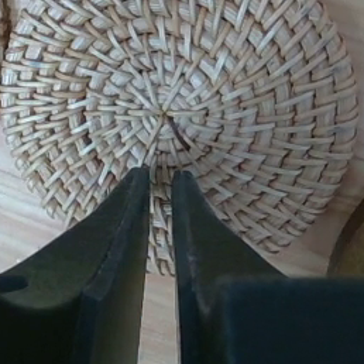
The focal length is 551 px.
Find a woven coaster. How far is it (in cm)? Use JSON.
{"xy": [202, 79], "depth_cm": 14.2}
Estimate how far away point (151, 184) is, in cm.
15.2
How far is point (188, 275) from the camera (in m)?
0.08
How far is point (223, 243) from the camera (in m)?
0.09
